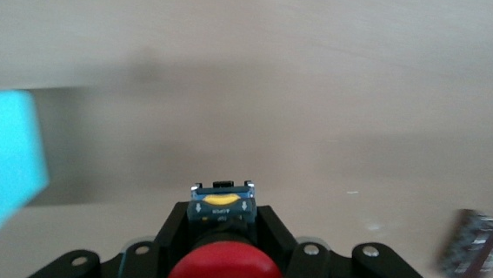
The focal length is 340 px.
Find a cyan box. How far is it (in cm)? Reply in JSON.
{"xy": [5, 161], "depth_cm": 26.9}
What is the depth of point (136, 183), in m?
0.309
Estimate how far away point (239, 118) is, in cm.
29.3
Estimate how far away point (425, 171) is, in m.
0.290
